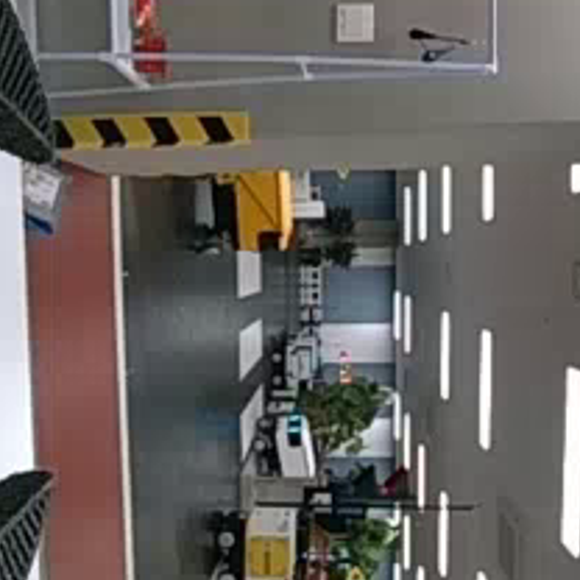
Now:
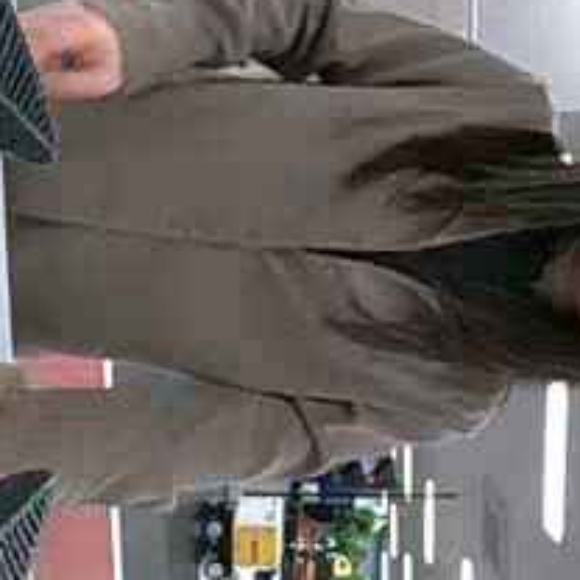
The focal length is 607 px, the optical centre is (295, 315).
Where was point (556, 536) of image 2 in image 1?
[573, 550]
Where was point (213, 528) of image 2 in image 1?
[225, 538]
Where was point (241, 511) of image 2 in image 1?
[253, 522]
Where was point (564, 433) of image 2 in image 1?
out of view
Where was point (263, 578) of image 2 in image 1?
out of view
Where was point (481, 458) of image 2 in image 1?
[495, 470]
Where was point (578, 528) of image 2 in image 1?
out of view
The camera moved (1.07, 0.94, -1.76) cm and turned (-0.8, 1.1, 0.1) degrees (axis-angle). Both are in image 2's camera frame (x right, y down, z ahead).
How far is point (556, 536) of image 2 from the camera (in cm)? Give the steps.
In image 1: (573, 550)
Lens distortion: small
With the camera's turn undone = (573, 550) rotated by (0.8, -1.1, -0.1) degrees = (558, 538)
Shift in x = 558 - 556 = 2 px, too small to triangulate
Depth: about 399.7 cm
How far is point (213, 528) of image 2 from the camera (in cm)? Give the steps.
In image 1: (225, 538)
Lens distortion: small
With the camera's turn undone = (225, 538) rotated by (0.8, -1.1, -0.1) degrees = (214, 529)
Shift in x = 214 - 213 = 1 px, too small to triangulate
Depth: about 532.1 cm
